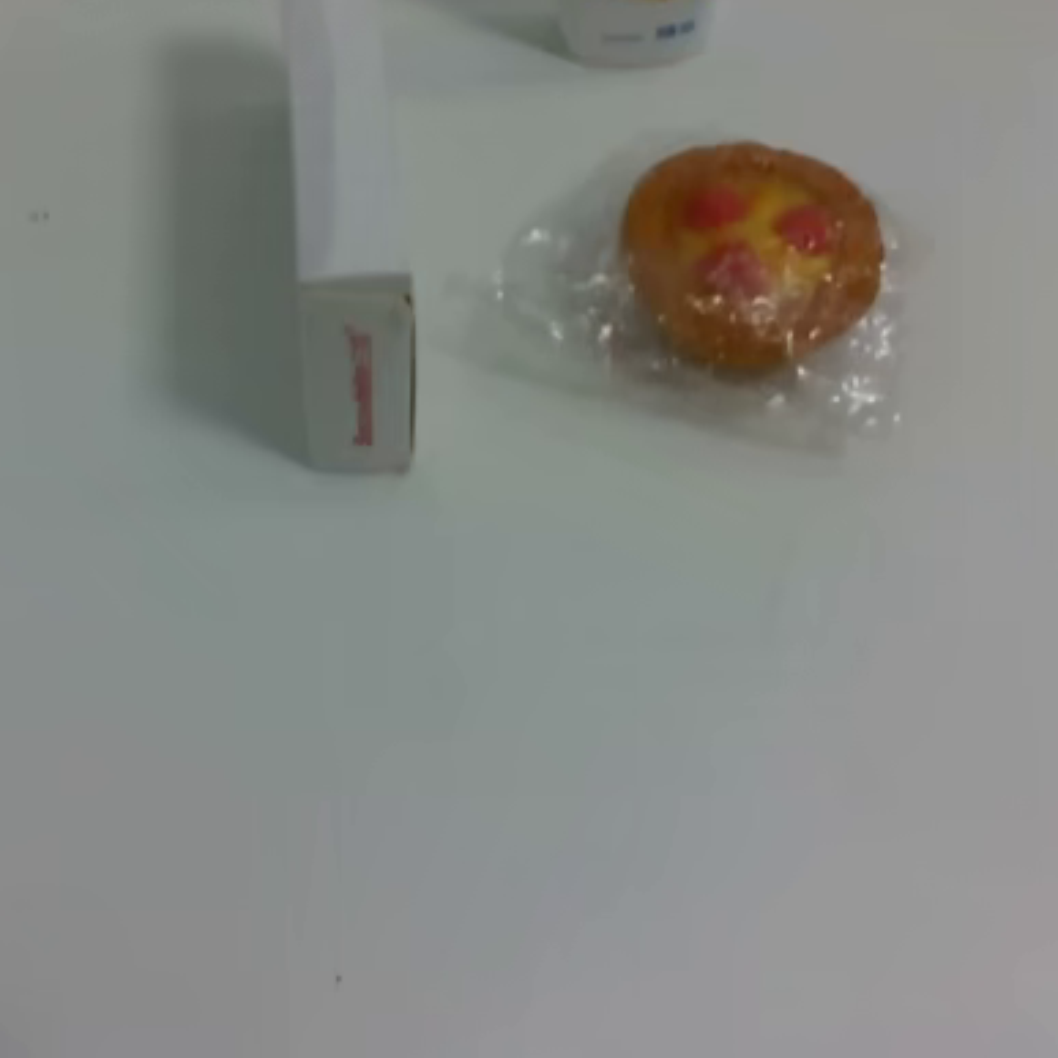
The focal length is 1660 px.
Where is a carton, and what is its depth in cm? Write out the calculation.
Location: (340, 168)
Edges: (294, 187), (398, 183)
Size in the image = √((398 − 294)² + (187 − 183)²) = 104 px
Real size ≈ 2.6 cm
Distance from the camera = focal length × real size / size in the image = 1660 × 2.6 / 104 = 41.5 cm
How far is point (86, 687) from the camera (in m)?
0.40
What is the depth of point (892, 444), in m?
0.45
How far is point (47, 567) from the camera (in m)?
0.42
